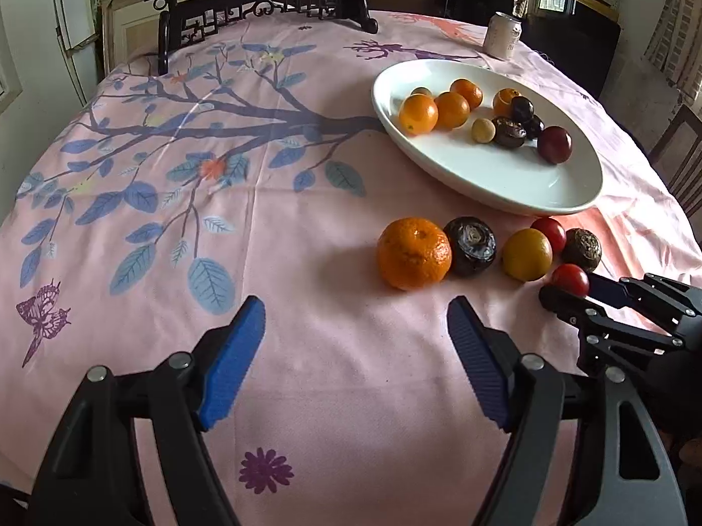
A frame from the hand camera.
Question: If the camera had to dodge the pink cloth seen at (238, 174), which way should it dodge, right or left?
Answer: right

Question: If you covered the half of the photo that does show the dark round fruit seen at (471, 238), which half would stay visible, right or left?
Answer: left

